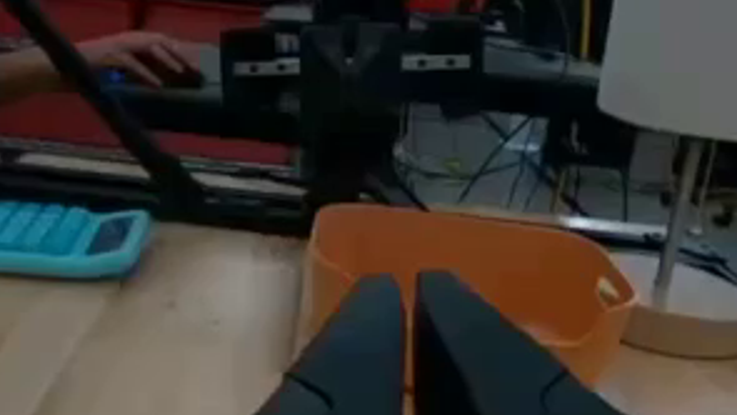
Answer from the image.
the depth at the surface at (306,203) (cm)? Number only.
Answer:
76.9
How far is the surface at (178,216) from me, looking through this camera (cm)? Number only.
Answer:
75.9
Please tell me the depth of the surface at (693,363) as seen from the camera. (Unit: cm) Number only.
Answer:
62.4
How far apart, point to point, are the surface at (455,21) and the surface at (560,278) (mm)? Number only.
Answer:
204
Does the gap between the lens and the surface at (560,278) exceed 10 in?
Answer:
yep
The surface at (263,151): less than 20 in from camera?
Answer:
nope
